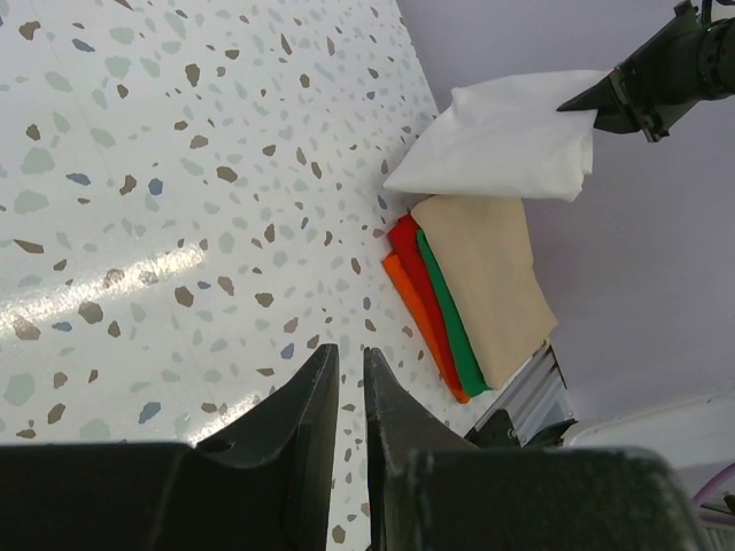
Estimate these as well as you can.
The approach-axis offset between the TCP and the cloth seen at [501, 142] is 34.5cm.
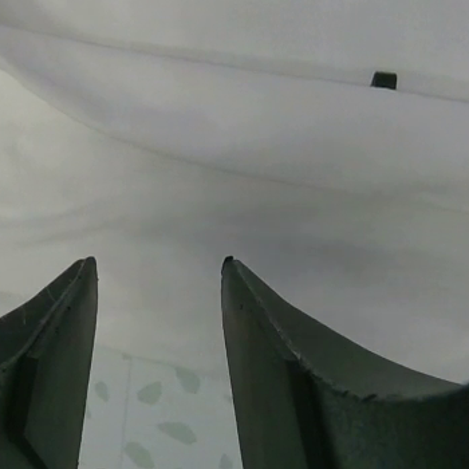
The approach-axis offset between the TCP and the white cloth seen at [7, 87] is 8.4cm.
